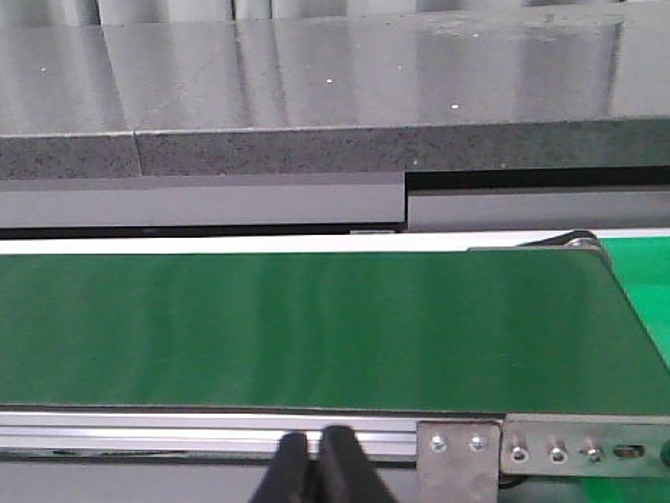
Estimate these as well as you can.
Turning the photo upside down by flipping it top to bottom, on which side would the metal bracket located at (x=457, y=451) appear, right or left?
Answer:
Right
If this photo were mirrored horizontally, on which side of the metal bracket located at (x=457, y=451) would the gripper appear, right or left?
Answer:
Right
